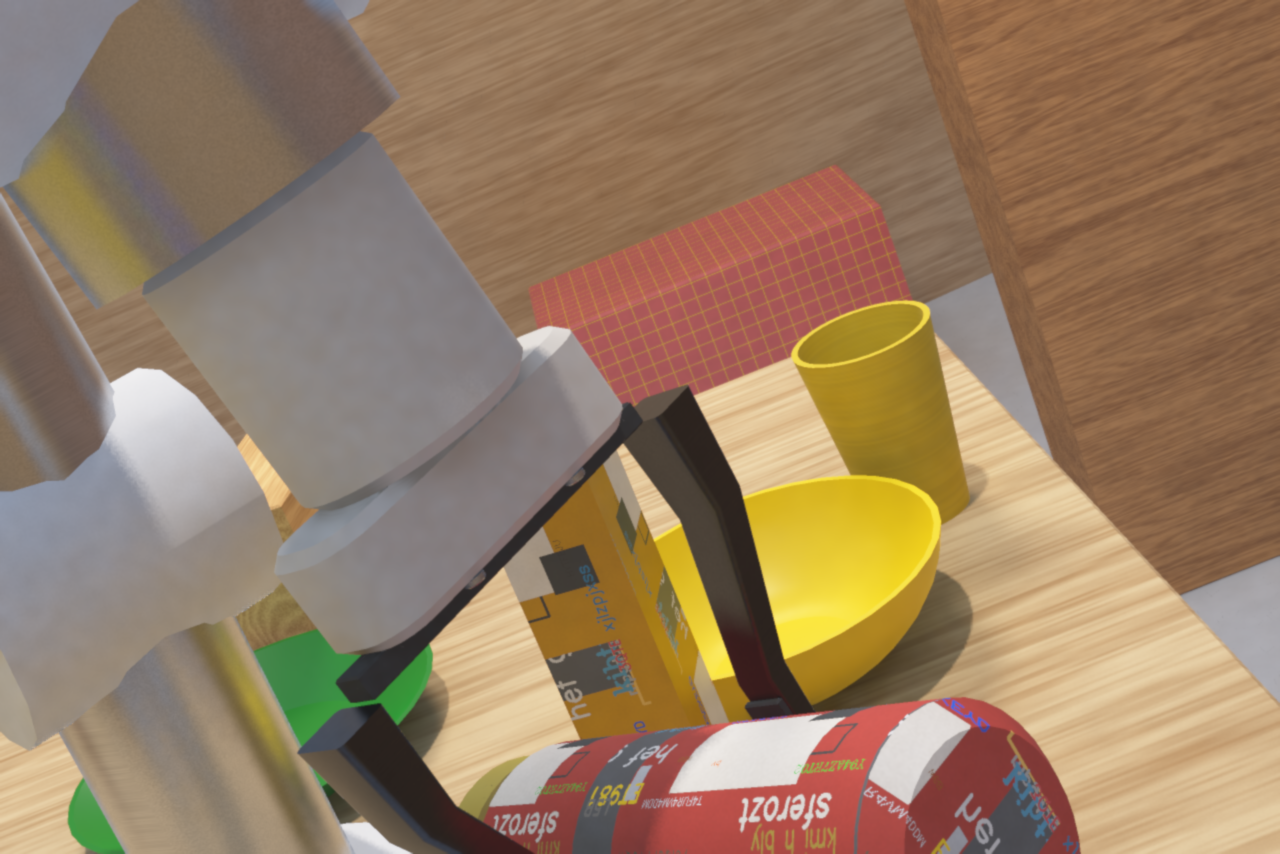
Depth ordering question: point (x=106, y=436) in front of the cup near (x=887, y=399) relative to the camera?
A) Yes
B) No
A
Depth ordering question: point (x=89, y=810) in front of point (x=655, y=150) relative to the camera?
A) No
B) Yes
B
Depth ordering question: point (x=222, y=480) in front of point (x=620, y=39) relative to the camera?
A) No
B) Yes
B
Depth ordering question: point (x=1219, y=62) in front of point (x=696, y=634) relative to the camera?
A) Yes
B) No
B
